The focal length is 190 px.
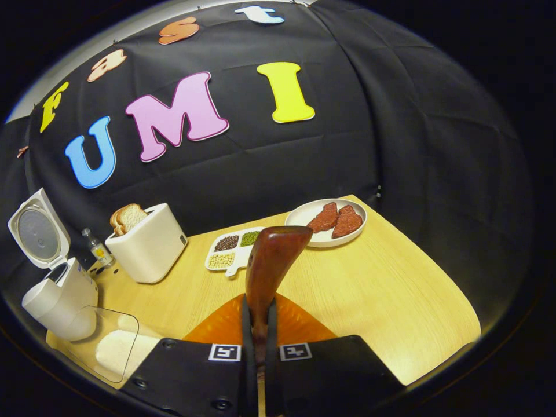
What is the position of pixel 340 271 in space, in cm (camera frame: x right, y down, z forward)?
(11.1, 12.1, 29.2)

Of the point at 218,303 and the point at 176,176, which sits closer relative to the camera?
the point at 218,303

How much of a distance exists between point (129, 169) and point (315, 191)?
735 millimetres

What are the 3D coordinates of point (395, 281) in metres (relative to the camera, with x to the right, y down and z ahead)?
(0.191, 0.127, 0.228)

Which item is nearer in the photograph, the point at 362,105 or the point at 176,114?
the point at 176,114

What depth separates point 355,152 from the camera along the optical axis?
2.225 feet

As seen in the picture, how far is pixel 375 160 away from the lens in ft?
2.332

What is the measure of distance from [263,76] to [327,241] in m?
0.639

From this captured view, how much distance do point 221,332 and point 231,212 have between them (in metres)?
0.616

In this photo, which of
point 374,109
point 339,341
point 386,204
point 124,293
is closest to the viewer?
point 339,341

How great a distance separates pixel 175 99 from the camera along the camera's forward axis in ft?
1.545

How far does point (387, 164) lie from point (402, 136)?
0.160m

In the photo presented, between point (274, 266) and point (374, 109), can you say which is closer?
point (274, 266)

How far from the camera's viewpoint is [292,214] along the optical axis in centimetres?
49.5

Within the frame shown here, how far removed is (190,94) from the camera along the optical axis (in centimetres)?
47.7

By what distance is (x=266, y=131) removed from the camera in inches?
23.13

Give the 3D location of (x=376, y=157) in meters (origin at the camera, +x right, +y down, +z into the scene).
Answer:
(0.439, -0.253, 0.707)

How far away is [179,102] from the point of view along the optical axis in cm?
47.9

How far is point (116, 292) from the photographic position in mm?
325

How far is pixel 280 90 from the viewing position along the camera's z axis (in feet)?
1.761

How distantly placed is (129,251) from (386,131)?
967 millimetres

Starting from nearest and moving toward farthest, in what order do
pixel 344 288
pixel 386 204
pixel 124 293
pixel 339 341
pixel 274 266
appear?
1. pixel 339 341
2. pixel 274 266
3. pixel 344 288
4. pixel 124 293
5. pixel 386 204

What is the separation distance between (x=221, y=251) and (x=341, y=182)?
545mm
